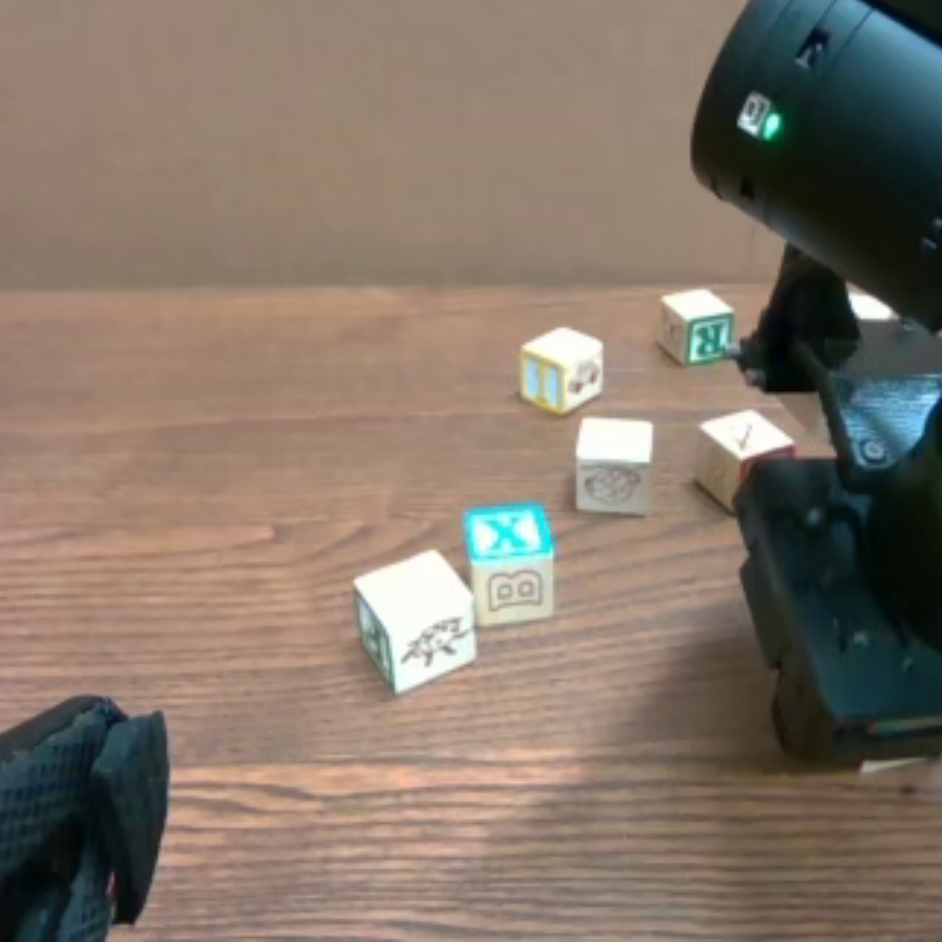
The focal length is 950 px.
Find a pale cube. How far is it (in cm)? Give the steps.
Location: (612, 440)
Endpoints: (614, 419), (614, 513)
Size in the image = 513 - 419 = 94 px
Real size: about 4.0 cm
Distance = focal length * real size / size in the image = 950 * 4.0 / 94 = 40.4 cm
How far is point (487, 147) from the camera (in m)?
0.582
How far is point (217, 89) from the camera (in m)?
0.558
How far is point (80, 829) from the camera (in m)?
0.088
